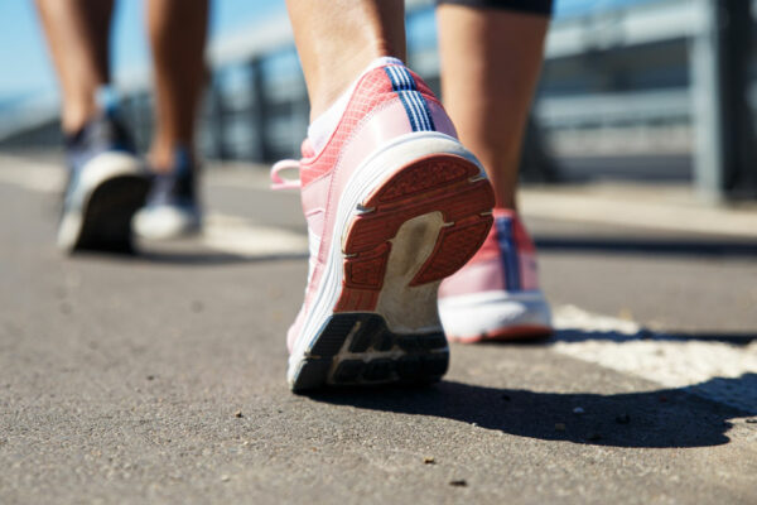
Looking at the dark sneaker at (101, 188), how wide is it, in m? about 0.092 m
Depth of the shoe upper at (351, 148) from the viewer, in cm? about 82.2 cm
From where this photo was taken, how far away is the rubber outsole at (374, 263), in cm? about 82.0 cm
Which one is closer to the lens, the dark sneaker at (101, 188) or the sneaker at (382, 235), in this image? the sneaker
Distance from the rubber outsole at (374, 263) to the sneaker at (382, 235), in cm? about 2.5 cm
